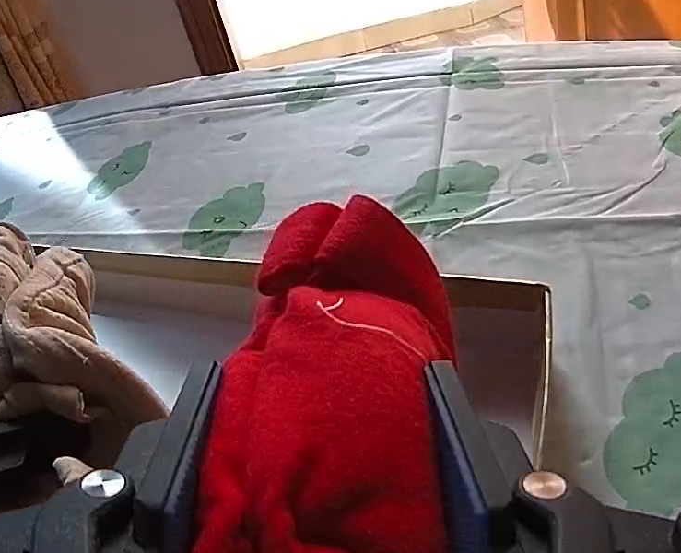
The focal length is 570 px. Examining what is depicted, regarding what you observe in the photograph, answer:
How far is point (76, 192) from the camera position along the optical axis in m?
0.376

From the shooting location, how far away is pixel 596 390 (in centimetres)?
18.1

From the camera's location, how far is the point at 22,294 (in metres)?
0.150

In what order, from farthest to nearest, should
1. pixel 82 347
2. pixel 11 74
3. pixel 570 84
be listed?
pixel 11 74, pixel 570 84, pixel 82 347

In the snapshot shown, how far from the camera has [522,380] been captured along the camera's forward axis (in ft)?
0.613

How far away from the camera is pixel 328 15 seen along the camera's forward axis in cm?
248.5

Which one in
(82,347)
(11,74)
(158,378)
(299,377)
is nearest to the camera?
(299,377)

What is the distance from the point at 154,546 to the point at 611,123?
1.033 feet

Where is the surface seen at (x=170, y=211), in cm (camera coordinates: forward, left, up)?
(32.8, 10.2, 3.8)

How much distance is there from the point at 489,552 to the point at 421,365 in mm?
50

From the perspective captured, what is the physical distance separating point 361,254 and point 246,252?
139 mm

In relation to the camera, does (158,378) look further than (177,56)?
No

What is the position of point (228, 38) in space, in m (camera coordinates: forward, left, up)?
(1.079, 0.231, 0.490)

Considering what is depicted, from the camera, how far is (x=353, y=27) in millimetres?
2546

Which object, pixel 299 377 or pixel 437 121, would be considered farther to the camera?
pixel 437 121

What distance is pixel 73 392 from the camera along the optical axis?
141 mm

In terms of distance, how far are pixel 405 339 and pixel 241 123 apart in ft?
1.015

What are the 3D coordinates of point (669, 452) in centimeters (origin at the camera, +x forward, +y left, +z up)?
(15.6, -10.7, -5.9)

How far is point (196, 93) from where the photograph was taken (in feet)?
1.504

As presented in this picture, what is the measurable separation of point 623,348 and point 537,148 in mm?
141

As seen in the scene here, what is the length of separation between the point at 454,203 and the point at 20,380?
0.209 meters

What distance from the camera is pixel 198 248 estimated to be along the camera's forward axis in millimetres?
292

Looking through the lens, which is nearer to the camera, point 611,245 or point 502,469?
point 502,469
